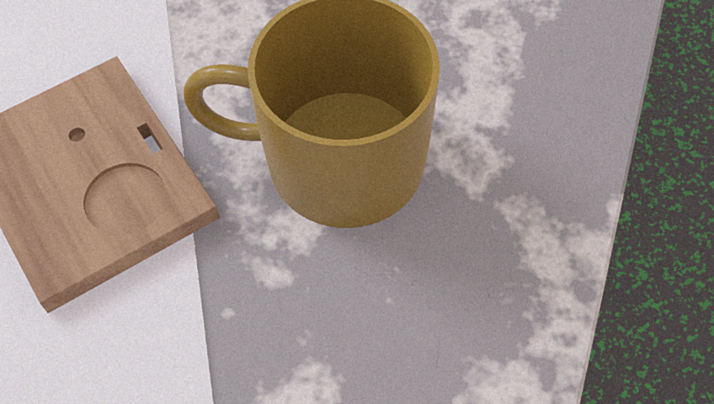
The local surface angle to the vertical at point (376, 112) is 90°.
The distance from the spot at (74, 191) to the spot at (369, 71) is 17.1 centimeters.
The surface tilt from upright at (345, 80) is 3°.
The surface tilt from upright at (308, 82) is 3°.
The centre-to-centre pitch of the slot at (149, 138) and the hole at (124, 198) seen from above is 3.9 centimeters.
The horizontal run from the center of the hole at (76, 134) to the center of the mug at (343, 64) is 14.8 centimeters.
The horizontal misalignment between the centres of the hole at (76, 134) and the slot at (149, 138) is 4.0 centimeters.
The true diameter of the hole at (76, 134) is 0.9 centimeters.
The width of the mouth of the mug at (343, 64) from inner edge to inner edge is 8.5 centimeters.
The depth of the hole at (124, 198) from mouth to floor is 0.3 centimeters.
